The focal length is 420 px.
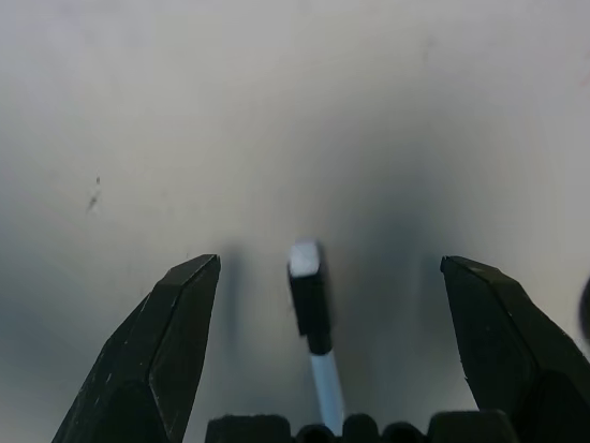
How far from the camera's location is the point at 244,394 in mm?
151

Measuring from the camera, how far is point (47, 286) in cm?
13.5

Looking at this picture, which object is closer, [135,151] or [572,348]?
[572,348]

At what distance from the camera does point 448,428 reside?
6.0 centimetres

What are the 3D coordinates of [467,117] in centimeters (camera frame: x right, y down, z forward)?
(5.0, -3.0, 12.4)

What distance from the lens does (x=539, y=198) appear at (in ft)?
0.435

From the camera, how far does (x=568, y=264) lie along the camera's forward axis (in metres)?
0.140

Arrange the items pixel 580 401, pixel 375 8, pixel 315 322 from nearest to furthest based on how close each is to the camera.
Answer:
pixel 580 401 → pixel 375 8 → pixel 315 322

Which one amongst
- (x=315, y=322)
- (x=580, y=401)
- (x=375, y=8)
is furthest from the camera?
(x=315, y=322)

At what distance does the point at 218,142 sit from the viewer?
123 millimetres

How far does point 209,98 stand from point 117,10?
0.032 meters

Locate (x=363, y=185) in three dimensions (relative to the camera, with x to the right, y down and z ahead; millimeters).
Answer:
(21, -11, 129)

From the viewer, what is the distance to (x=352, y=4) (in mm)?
114

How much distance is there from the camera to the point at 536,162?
129 millimetres

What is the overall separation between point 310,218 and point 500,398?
70mm

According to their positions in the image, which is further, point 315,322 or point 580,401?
point 315,322

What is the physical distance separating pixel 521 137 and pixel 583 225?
37 millimetres

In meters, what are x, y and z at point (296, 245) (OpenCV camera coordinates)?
(0.001, 0.007, 0.134)

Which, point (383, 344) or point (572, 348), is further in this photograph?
point (383, 344)

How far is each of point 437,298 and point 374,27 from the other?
0.087m

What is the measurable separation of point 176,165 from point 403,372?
10.6 centimetres

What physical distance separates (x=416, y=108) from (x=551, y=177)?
0.158ft

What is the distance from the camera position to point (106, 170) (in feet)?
0.408
